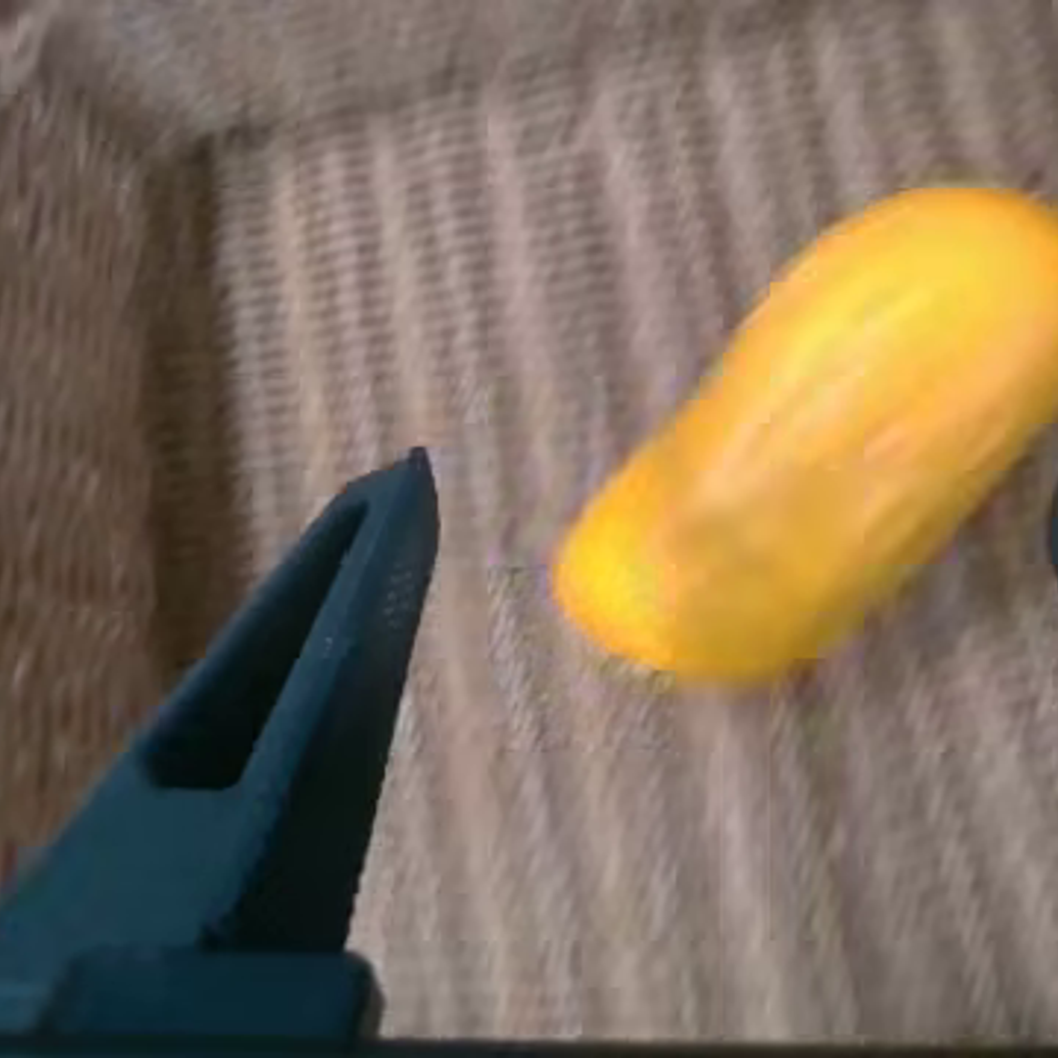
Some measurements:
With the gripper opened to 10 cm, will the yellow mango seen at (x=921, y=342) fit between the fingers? yes
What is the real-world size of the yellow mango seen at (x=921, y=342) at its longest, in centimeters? approx. 11.3 cm
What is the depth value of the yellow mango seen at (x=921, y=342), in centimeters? approx. 16.8 cm
